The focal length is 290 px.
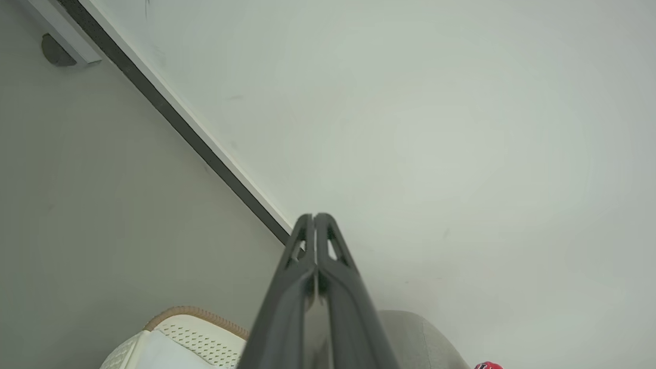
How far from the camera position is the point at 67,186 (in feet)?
1.500

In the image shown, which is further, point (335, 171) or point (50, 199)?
point (335, 171)

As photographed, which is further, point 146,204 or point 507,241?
point 507,241

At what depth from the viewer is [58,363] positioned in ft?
1.109

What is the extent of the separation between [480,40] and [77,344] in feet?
2.849

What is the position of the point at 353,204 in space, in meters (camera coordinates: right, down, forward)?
(0.071, 0.057, 0.816)

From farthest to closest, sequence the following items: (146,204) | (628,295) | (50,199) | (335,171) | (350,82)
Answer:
(628,295)
(335,171)
(350,82)
(146,204)
(50,199)

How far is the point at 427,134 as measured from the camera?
0.700 meters

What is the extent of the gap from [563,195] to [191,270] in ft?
2.972

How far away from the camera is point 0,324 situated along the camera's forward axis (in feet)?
1.016

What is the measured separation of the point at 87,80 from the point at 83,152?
7.52 inches

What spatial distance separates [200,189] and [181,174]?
5.9 cm

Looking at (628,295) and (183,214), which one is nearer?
(183,214)

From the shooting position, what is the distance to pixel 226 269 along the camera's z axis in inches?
26.25

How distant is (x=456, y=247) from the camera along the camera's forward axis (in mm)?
858

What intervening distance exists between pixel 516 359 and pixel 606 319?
33.4 centimetres

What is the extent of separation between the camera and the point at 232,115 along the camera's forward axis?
71.4 centimetres

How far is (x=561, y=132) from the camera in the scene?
671mm

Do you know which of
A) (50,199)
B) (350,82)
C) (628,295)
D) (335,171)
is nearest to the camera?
(50,199)

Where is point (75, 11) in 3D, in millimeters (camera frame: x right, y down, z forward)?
(-554, -385, 592)

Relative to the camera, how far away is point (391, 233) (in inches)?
33.58

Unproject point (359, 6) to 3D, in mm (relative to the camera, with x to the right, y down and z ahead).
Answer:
(62, -350, 584)

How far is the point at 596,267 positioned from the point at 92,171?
1291 mm
